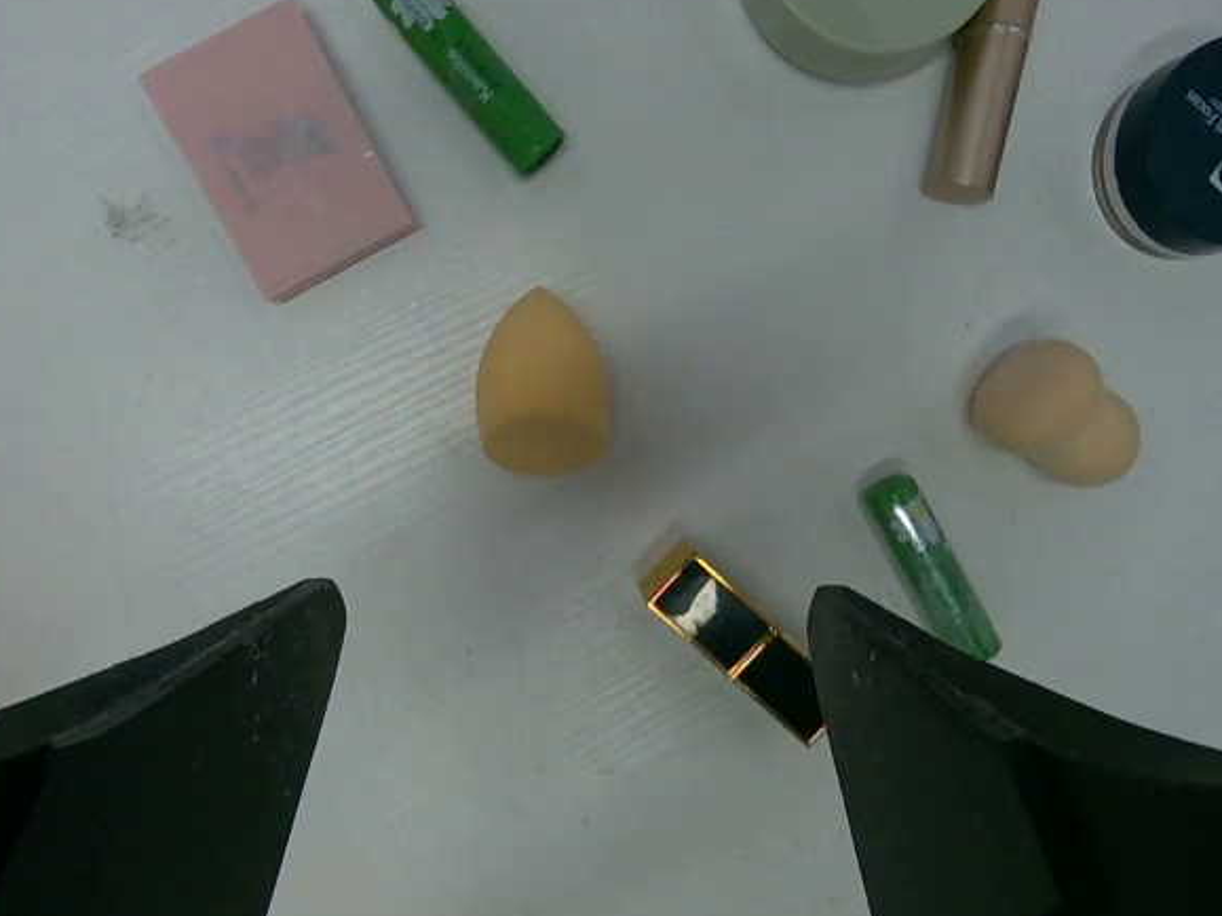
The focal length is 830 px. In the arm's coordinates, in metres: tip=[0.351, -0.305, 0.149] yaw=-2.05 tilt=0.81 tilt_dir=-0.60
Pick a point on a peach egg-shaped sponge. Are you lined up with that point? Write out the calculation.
Peach egg-shaped sponge: pixel (545, 385)
Where the gripper would land if lowered straight down: (544, 525)
Offset right in the picture ≈ -0.001 m
Offset up in the picture ≈ 0.045 m
Picture right, in the arm's axes = (cos(yaw), sin(yaw)) = (cos(-2.05), sin(-2.05)) = (-0.461, -0.887)
Picture up, in the arm's axes = (-sin(yaw), cos(yaw)) = (0.887, -0.461)
Move = offset right × picture right + offset up × picture up = -0.001 × (-0.461, -0.887) + 0.045 × (0.887, -0.461) = (0.040, -0.020) m
Goal = tip + move = (0.351, -0.305) + (0.040, -0.020) = (0.391, -0.325) m
Length of the move = √(0.040² + (-0.020)²) = 0.045 m
Lined up (within 0.02 m)? 0.045 ≥ 0.02, so no
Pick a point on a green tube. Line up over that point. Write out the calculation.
Green tube: pixel (469, 74)
Where the gripper would land if lowered straight down: (544, 525)
Offset right in the picture ≈ -0.023 m
Offset up in the picture ≈ 0.135 m
Picture right, in the arm's axes = (cos(yaw), sin(yaw)) = (cos(-2.05), sin(-2.05)) = (-0.461, -0.887)
Picture up, in the arm's axes = (-sin(yaw), cos(yaw)) = (0.887, -0.461)
Move = offset right × picture right + offset up × picture up = -0.023 × (-0.461, -0.887) + 0.135 × (0.887, -0.461) = (0.130, -0.042) m
Goal = tip + move = (0.351, -0.305) + (0.130, -0.042) = (0.481, -0.347) m
Length of the move = √(0.130² + (-0.042)²) = 0.137 m
Lined up before the move (within 0.02 m)? 0.137 ≥ 0.02, so no
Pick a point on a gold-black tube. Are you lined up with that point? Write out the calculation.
Gold-black tube: pixel (739, 642)
Where the gripper would land if lowered straight down: (544, 525)
Offset right in the picture ≈ 0.060 m
Offset up in the picture ≈ -0.035 m
Picture right, in the arm's axes = (cos(yaw), sin(yaw)) = (cos(-2.05), sin(-2.05)) = (-0.461, -0.887)
Picture up, in the arm's axes = (-sin(yaw), cos(yaw)) = (0.887, -0.461)
Move = offset right × picture right + offset up × picture up = 0.060 × (-0.461, -0.887) + (-0.035) × (0.887, -0.461) = (-0.059, -0.037) m
Goal = tip + move = (0.351, -0.305) + (-0.059, -0.037) = (0.292, -0.342) m
Length of the move = √((-0.059)² + (-0.037)²) = 0.070 m
Lined up (within 0.02 m)? 0.070 ≥ 0.02, so no
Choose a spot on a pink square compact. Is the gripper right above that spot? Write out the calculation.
Pink square compact: pixel (279, 144)
Where the gripper would land if lowered straight down: (544, 525)
Offset right in the picture ≈ -0.080 m
Offset up in the picture ≈ 0.116 m
Picture right, in the arm's axes = (cos(yaw), sin(yaw)) = (cos(-2.05), sin(-2.05)) = (-0.461, -0.887)
Picture up, in the arm's axes = (-sin(yaw), cos(yaw)) = (0.887, -0.461)
Move = offset right × picture right + offset up × picture up = -0.080 × (-0.461, -0.887) + 0.116 × (0.887, -0.461) = (0.140, 0.017) m
Goal = tip + move = (0.351, -0.305) + (0.140, 0.017) = (0.491, -0.288) m
Length of the move = √(0.140² + 0.017²) = 0.141 m
Lined up (within 0.02 m)? 0.141 ≥ 0.02, so no
